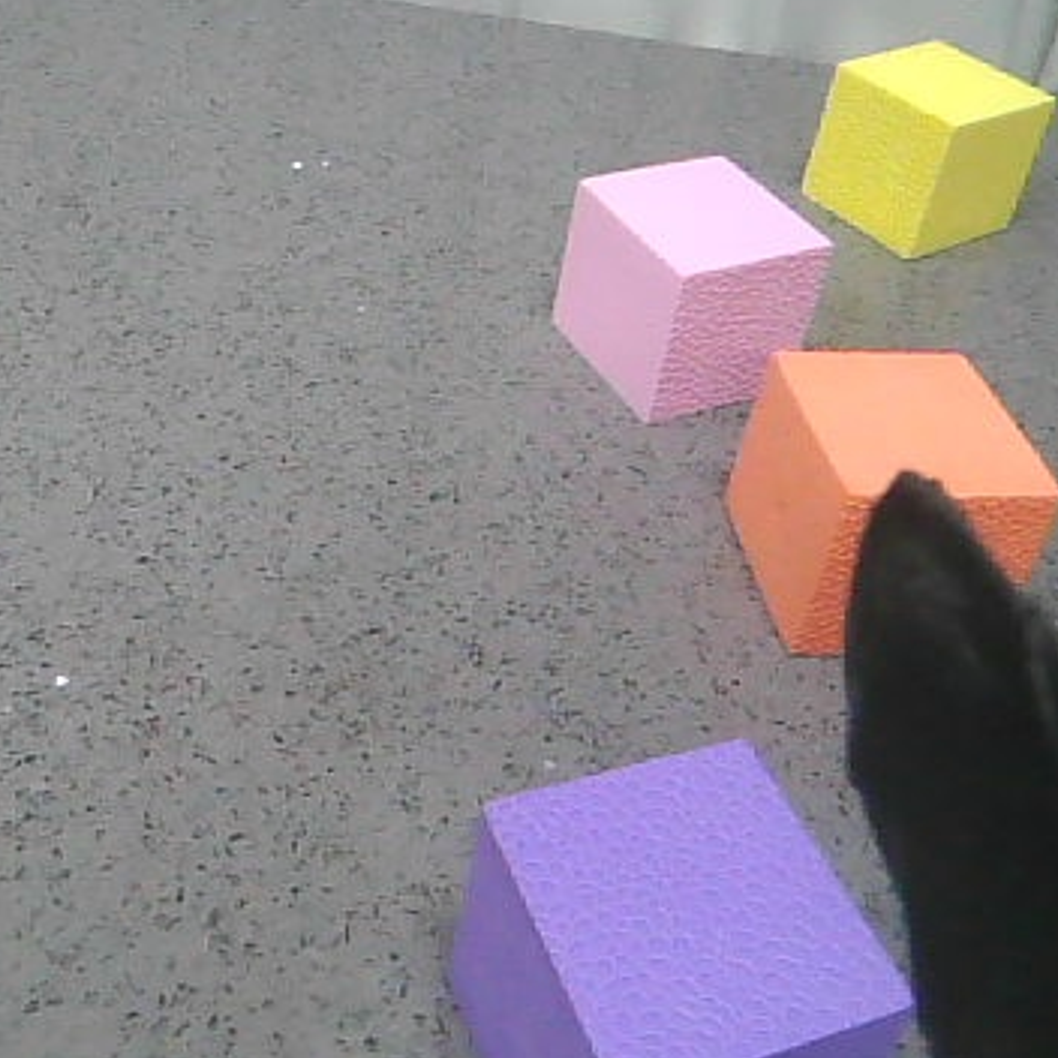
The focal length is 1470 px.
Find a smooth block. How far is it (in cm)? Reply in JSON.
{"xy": [668, 960], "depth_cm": 26.3}
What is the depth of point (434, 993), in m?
0.317
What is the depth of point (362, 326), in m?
0.513
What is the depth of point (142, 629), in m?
0.390
